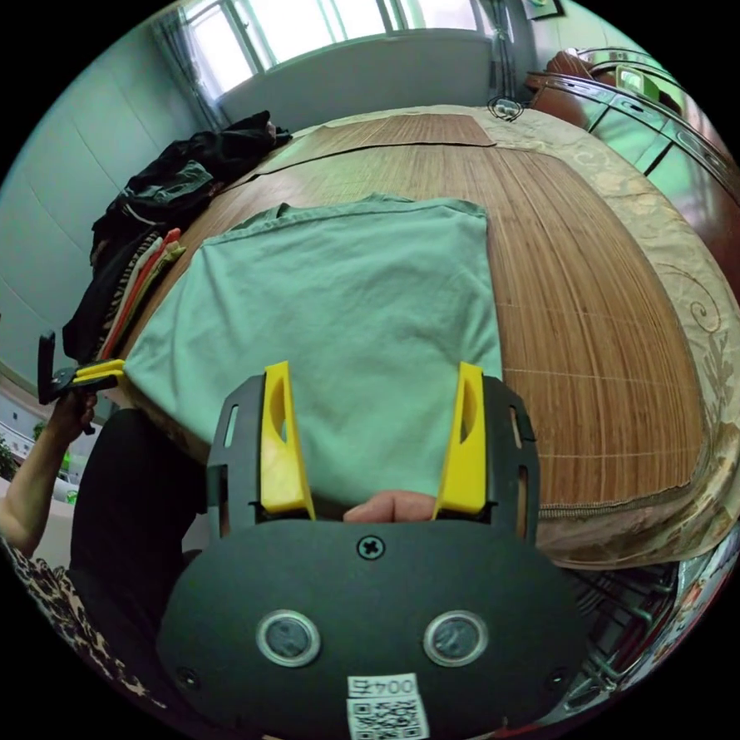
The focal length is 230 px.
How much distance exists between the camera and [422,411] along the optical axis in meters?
0.17

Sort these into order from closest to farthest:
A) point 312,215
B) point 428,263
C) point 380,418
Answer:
point 380,418
point 428,263
point 312,215

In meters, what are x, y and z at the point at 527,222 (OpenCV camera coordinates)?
(0.239, -0.227, 0.265)

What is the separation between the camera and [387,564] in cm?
4.2

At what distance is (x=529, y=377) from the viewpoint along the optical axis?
0.590 ft

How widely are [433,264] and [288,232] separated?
0.879 ft

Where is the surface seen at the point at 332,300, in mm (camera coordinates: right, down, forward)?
(-42, -76, 247)

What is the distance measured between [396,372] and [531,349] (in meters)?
0.13

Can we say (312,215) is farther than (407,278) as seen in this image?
Yes

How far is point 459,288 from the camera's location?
0.21 m

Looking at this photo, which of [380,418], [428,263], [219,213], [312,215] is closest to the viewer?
[380,418]

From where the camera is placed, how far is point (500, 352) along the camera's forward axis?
0.20 meters

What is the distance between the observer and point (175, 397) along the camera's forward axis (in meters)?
0.26

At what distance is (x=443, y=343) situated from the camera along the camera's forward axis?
0.642 ft

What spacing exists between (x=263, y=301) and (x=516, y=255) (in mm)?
334

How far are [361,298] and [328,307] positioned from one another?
1.48 inches

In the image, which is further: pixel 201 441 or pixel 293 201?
pixel 293 201

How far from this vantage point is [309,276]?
0.904 ft

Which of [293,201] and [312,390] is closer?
[312,390]

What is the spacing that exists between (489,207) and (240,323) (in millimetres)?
415

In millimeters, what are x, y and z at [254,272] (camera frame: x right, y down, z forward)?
(-179, -151, 320)

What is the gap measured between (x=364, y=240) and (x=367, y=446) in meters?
0.25

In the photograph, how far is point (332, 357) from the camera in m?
0.22
